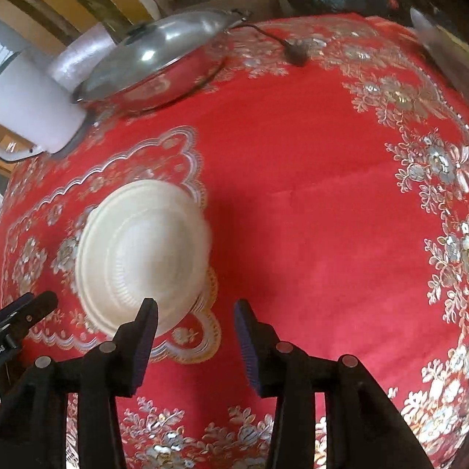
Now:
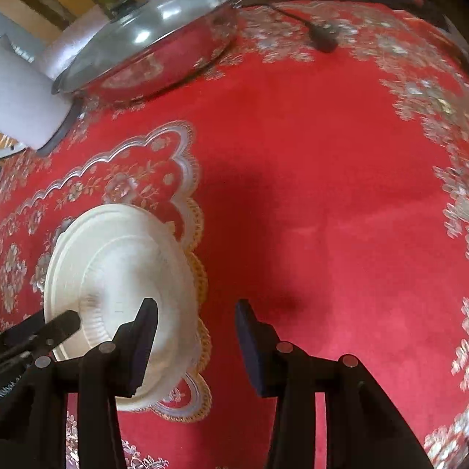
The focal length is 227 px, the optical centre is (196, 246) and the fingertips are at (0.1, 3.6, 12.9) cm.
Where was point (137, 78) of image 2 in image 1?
[148, 92]
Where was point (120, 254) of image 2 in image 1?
[144, 224]
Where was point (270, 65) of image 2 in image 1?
[255, 79]
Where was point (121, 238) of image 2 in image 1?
[145, 211]
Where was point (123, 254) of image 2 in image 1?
[147, 224]
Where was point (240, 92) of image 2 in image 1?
[232, 102]
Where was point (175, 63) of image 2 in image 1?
[180, 80]
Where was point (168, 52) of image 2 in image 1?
[174, 72]
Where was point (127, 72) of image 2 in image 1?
[141, 88]
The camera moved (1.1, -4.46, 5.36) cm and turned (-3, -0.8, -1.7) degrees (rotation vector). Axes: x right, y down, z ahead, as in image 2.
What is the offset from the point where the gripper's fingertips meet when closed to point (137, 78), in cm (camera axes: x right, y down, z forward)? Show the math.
Match in image 1: (148, 92)
Lens distortion: too large to triangulate
Depth by eye ≈ 18.1 cm
Right of the camera ≈ -6.0 cm
Down from the camera ≈ -17.2 cm
From the fingertips = (right, down, depth) - fingertips = (-6.0, -17.2, 18.1) - (0.1, 3.6, 12.9) = (-6.1, -20.8, 5.2) cm
Between the fingers? no
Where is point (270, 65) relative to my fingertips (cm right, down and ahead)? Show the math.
Match in image 1: (255, 79)
Lens distortion: too large to triangulate
Depth by eye ≈ 17.5 cm
Right of the camera ≈ 8.0 cm
Down from the camera ≈ -19.4 cm
From the fingertips = (right, down, depth) - fingertips = (8.0, -19.4, 17.5) - (0.1, 3.6, 12.9) = (7.9, -23.0, 4.6) cm
Between the fingers? no
